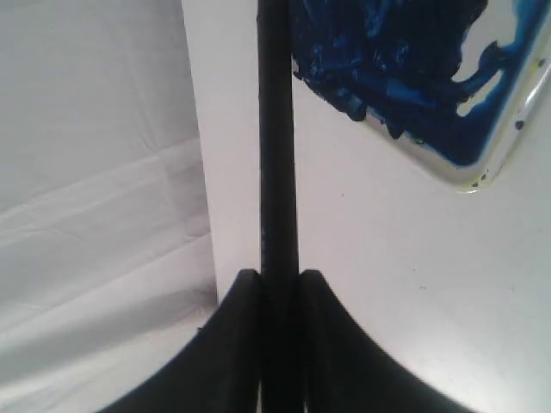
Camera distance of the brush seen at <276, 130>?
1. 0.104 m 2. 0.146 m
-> 1
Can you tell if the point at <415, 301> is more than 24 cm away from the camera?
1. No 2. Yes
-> 2
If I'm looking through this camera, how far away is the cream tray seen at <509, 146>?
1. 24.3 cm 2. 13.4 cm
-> 1
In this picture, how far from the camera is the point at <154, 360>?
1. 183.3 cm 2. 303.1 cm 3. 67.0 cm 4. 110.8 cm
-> 4
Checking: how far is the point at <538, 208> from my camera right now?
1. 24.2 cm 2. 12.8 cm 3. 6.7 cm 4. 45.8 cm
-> 1
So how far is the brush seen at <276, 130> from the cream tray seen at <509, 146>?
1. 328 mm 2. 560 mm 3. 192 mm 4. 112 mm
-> 3
